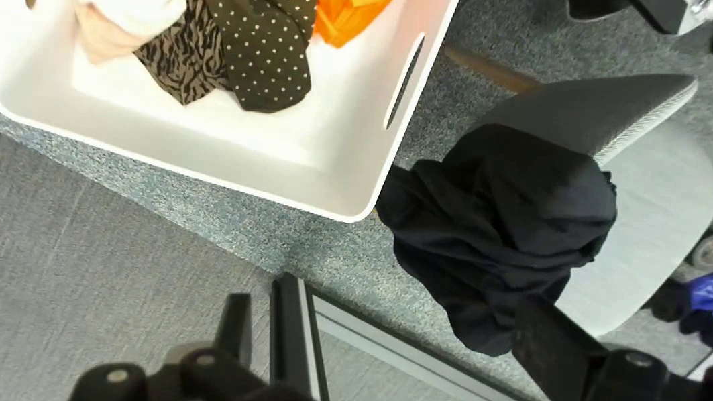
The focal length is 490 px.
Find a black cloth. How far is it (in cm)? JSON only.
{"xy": [500, 212], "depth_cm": 51.4}
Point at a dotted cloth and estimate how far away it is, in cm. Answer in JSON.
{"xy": [264, 25], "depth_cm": 51.9}
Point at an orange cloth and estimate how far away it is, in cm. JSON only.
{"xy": [345, 25], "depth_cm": 54.8}
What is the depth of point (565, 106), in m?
0.639
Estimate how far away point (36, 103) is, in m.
0.507
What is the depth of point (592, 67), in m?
1.211
